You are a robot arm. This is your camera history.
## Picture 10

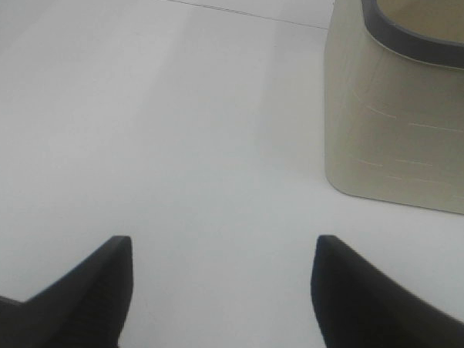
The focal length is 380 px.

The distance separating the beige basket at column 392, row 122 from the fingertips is 0.268 m.
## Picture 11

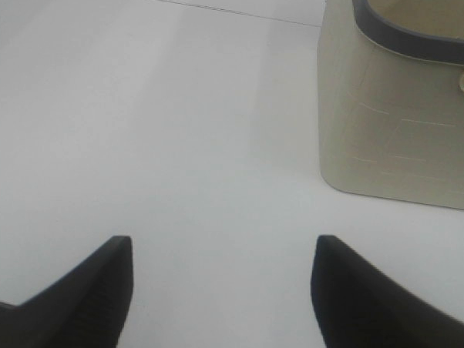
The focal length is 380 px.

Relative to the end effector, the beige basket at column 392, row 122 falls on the right.
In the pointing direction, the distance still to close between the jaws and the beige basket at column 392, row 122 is 0.223 m.
